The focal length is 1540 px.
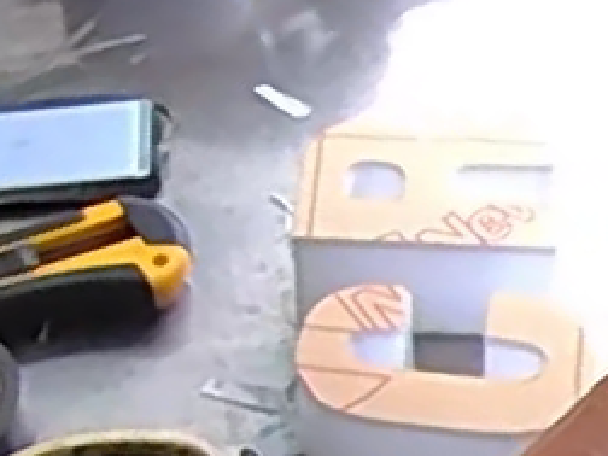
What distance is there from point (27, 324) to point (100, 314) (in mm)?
24

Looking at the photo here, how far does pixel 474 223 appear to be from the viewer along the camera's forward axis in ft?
1.561

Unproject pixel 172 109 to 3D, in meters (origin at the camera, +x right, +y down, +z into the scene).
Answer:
(-0.050, -0.045, 0.585)

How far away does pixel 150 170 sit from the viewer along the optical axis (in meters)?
0.557

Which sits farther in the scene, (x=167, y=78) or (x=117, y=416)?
(x=167, y=78)

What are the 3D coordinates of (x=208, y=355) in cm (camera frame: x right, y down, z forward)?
(-3.1, 4.1, 50.1)

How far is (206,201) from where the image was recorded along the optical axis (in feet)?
1.810

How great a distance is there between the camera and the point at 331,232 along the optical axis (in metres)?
0.475

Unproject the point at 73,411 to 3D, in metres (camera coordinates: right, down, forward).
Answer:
(-0.072, 0.057, 0.488)

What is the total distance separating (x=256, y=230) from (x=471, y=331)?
0.088 m

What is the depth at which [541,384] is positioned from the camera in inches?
17.04

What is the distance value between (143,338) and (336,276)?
6.8 cm

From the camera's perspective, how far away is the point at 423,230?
1.559 ft

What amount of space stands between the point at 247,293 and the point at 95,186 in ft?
0.248

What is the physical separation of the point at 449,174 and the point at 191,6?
19.8 centimetres

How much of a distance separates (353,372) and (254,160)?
0.151 metres

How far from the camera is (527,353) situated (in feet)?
1.448

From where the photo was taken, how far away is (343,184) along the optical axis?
0.494 metres

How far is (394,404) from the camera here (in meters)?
0.431
